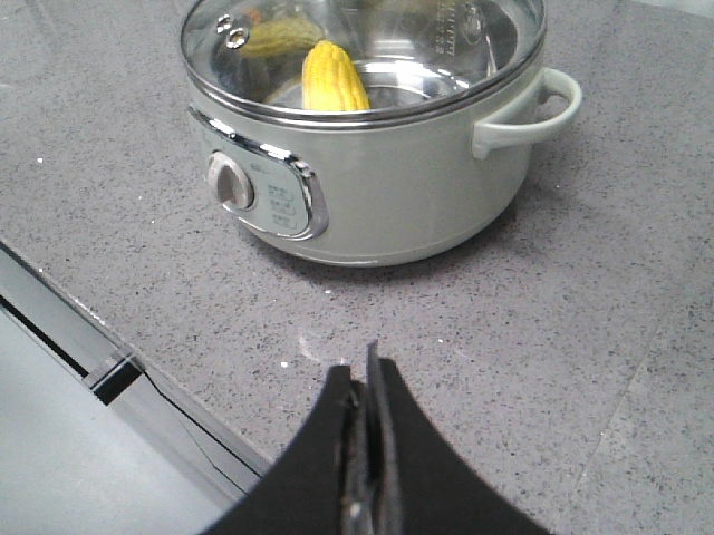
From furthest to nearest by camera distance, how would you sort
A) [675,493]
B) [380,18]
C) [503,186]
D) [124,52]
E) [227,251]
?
[124,52]
[380,18]
[227,251]
[503,186]
[675,493]

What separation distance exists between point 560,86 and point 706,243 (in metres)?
0.168

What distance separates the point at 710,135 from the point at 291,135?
0.376m

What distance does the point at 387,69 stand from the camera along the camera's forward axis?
47.3 centimetres

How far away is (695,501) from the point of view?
0.281 m

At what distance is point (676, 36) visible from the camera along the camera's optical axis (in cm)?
57.6

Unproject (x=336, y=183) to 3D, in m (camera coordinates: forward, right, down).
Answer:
(0.315, -0.010, -0.041)

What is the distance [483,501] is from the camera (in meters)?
0.067

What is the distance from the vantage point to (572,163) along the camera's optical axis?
0.459 m

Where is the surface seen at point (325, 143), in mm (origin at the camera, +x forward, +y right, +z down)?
(298, -15, -60)

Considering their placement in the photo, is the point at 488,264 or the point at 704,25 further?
the point at 704,25

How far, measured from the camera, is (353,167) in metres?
0.306

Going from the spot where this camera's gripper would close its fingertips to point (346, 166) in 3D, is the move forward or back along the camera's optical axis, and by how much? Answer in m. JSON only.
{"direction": "forward", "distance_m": 0.189}

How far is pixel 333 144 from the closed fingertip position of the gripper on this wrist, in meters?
0.203

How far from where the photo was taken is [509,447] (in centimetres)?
30.7

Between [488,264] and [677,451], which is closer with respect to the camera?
[677,451]

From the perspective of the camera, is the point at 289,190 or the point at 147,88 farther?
the point at 147,88

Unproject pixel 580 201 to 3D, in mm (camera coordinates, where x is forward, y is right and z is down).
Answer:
(429, 176, -41)

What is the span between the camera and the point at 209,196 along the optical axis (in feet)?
1.539

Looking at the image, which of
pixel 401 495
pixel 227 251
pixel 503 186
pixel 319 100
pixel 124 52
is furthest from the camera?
pixel 124 52

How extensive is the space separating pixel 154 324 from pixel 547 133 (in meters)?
0.282

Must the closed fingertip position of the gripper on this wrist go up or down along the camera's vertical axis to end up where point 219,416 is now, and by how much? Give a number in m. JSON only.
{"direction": "down", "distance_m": 0.066}

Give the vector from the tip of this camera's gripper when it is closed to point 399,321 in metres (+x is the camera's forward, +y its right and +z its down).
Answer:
(0.252, 0.028, 0.013)

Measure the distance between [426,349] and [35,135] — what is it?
45.2 cm

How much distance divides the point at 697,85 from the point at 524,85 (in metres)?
0.303

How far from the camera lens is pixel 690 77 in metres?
0.525

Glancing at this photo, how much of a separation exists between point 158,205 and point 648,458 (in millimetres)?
395
